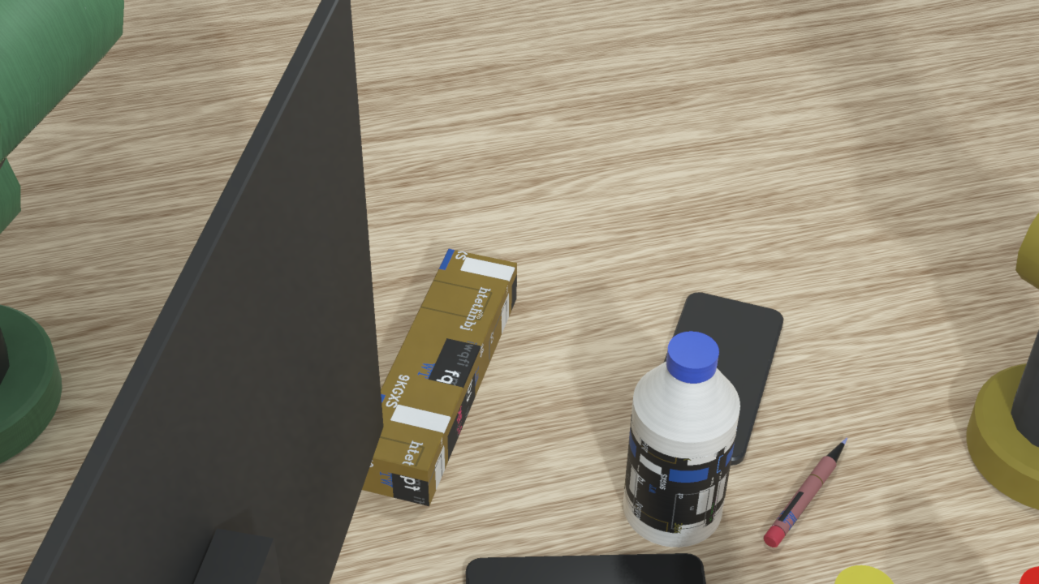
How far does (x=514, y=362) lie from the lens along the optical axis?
1.103m

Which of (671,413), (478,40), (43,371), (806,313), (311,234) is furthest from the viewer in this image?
(478,40)

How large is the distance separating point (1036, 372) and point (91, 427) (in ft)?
2.055

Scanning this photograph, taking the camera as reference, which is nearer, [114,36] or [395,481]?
[114,36]

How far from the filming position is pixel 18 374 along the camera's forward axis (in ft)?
3.419

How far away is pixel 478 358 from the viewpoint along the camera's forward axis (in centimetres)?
106.1

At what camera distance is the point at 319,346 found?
30.75 inches

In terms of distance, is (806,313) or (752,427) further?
(806,313)

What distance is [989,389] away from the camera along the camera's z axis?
3.419 feet

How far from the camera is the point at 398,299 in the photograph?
3.761 ft

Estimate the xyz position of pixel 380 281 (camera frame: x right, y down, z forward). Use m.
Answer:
(-0.104, -0.008, 1.160)

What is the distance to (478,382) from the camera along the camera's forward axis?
1.078m

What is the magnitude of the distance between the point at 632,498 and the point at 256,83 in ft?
1.820

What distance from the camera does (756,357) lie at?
43.21 inches

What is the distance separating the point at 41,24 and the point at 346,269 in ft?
0.643

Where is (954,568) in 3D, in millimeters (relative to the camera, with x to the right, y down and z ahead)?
(276, 176, 980)

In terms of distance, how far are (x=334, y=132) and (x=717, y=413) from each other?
1.001 ft
